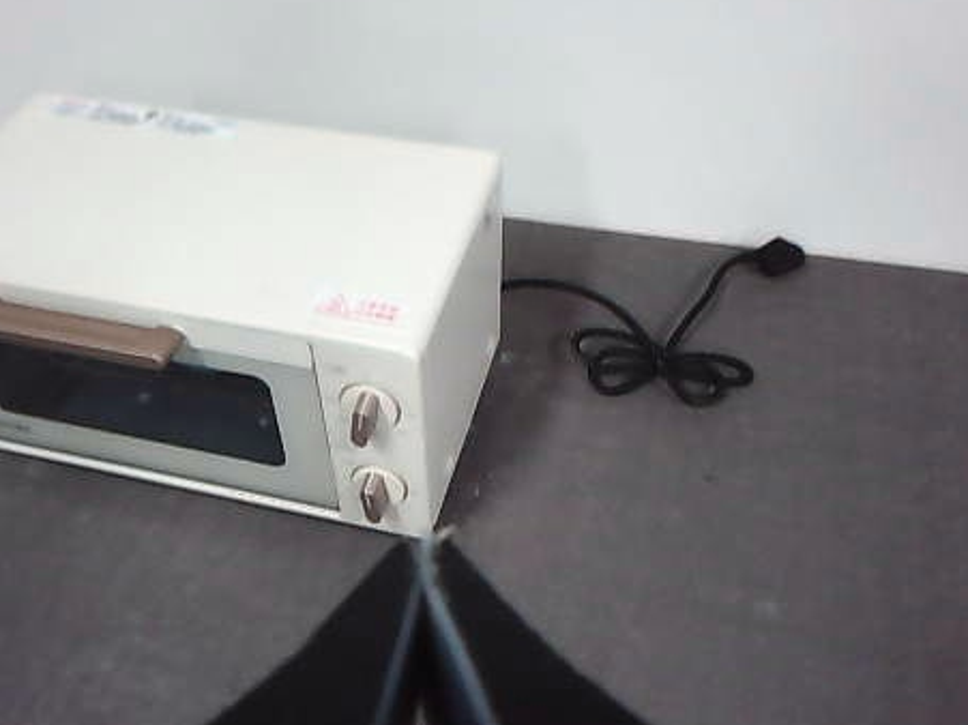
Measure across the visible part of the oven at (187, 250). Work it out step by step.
Actual size ≈ 25.9 cm
Endpoints: (153, 479), (209, 114)
Apparent size = √((209 − 153)² + (479 − 114)²) = 369 px
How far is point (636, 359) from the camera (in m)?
0.785
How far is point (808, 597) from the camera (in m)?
0.639
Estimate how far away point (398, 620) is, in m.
0.103
